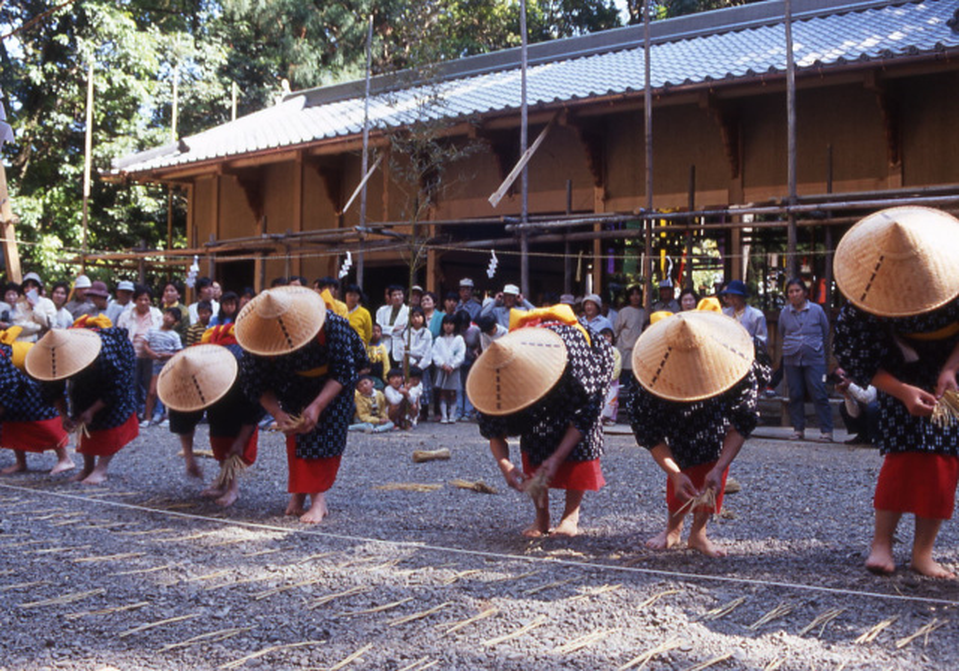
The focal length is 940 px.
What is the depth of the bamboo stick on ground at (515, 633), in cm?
328.3
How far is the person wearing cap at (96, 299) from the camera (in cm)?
874.2
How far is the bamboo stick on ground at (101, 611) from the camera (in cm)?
354.3
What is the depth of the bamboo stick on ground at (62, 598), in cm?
370.9
